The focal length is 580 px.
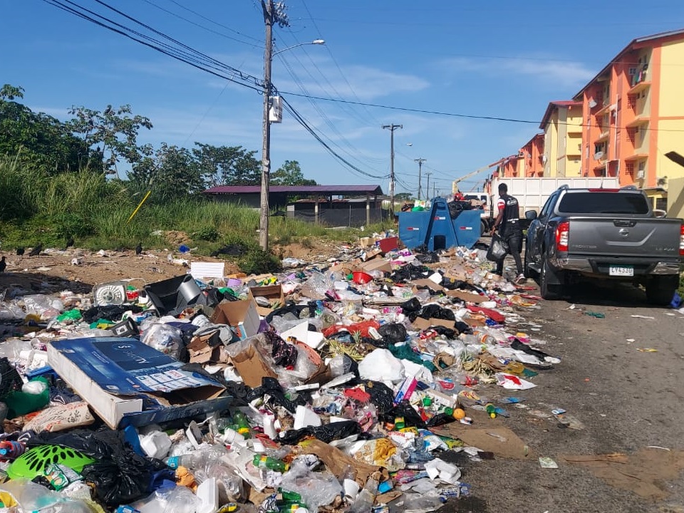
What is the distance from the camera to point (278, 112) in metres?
16.6

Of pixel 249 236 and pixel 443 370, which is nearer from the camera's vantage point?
pixel 443 370

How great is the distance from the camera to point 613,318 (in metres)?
8.53

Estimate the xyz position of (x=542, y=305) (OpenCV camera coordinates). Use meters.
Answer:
(3.34, 0.81, 9.63)

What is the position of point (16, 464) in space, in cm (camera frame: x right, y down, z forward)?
(-184, 118, 322)

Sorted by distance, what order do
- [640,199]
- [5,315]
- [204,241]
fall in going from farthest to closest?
[204,241] → [640,199] → [5,315]

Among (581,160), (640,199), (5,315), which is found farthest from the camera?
(581,160)

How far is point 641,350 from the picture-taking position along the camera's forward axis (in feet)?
22.4

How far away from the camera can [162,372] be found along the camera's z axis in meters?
4.48

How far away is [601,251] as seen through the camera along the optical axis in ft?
27.7

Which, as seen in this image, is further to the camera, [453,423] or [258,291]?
[258,291]

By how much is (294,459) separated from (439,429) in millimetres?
1328

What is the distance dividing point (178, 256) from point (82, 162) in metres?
13.6

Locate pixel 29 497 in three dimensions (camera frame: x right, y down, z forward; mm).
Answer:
(-1610, 1243, 2946)

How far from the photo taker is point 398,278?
35.7 ft

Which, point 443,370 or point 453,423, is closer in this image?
point 453,423

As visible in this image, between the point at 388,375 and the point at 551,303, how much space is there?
5.41 metres

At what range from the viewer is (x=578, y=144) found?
4625 centimetres

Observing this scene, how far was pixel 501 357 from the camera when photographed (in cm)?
643

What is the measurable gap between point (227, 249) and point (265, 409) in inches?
488

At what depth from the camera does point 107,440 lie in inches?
140

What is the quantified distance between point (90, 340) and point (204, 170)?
5289cm

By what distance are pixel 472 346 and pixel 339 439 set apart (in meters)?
2.96
